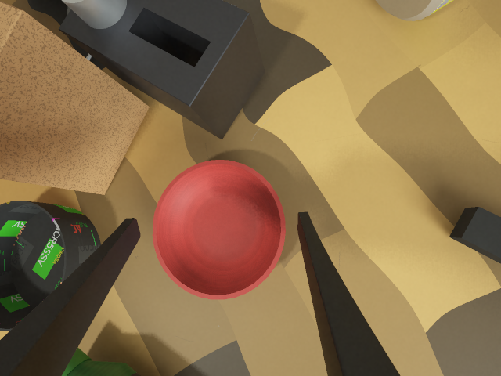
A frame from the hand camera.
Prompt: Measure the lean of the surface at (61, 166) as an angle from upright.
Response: 0°

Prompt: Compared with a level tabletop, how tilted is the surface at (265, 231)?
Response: 37°

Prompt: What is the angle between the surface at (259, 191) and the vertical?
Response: 40°

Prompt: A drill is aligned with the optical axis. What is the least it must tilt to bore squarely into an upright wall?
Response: 77°

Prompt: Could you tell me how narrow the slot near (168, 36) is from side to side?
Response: 18 mm

